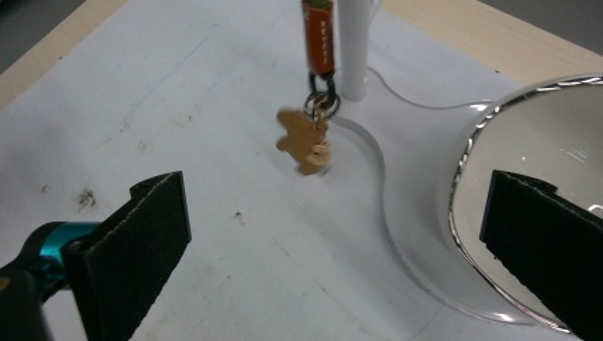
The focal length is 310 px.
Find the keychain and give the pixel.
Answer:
(313,107)

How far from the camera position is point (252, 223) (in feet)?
0.868

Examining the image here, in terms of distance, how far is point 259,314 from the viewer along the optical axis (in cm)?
24.0

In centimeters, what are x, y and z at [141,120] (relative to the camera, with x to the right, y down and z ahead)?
(-16.6, -5.2, 31.8)

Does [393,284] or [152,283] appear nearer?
[152,283]

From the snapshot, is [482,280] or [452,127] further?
[452,127]

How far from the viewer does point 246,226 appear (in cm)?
26.4

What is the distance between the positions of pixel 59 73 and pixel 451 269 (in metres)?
0.454

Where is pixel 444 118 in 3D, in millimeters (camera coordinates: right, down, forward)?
(117, -42, 253)

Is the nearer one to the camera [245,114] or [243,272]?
[243,272]

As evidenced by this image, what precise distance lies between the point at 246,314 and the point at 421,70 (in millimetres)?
261

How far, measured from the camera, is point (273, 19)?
1.093 feet

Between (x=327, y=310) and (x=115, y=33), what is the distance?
385 millimetres

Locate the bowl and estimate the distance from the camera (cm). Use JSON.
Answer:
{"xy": [498, 134], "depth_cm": 18.0}

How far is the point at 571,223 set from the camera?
66 millimetres

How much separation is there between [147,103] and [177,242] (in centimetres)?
28.6

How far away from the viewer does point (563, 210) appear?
68mm

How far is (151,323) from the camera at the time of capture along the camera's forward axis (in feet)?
0.823

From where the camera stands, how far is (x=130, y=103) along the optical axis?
1.077ft
